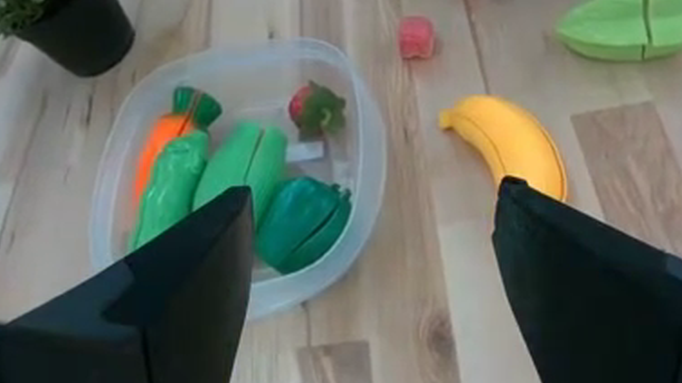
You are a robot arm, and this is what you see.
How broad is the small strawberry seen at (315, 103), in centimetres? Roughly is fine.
Around 3 cm, I'd say.
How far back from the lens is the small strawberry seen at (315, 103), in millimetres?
That's 359 mm.
